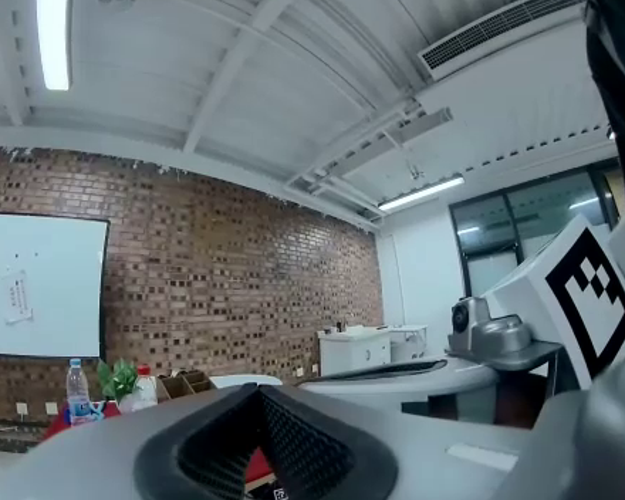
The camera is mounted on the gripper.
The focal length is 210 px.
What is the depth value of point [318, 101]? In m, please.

1.937m.

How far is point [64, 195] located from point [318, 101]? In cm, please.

236.8cm.

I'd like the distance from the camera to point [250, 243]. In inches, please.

85.4in.

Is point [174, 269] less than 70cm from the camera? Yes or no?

No.

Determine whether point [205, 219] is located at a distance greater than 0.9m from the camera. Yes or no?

Yes.

